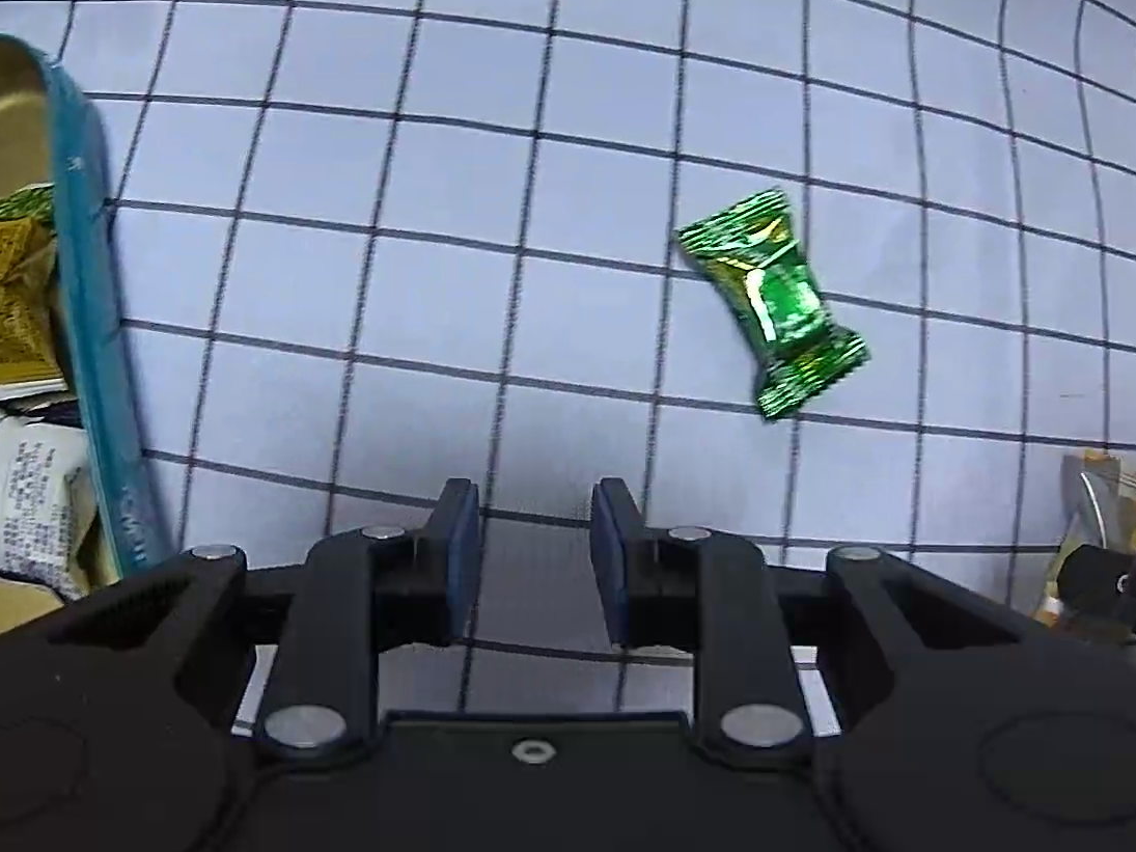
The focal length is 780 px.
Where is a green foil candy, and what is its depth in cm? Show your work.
Pixel: (773, 300)
Edges: (730, 206), (820, 395)
Size in the image = sqrt((820 - 730)^2 + (395 - 206)^2) = 209 px
Actual size ≈ 5.7 cm
Distance = focal length * actual size / size in the image = 780 * 5.7 / 209 = 21.3 cm
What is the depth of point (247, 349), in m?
0.203
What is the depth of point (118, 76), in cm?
21.7
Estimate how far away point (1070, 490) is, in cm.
20.8
